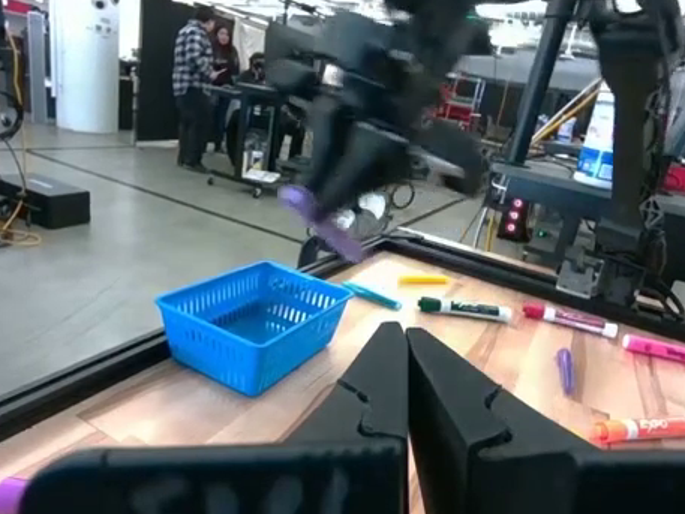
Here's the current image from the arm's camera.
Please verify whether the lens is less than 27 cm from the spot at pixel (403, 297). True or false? False
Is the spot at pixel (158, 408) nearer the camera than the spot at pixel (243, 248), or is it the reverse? The spot at pixel (158, 408)
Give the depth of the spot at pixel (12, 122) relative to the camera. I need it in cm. About 273.5 cm
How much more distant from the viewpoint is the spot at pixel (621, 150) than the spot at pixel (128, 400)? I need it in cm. About 28.2 cm
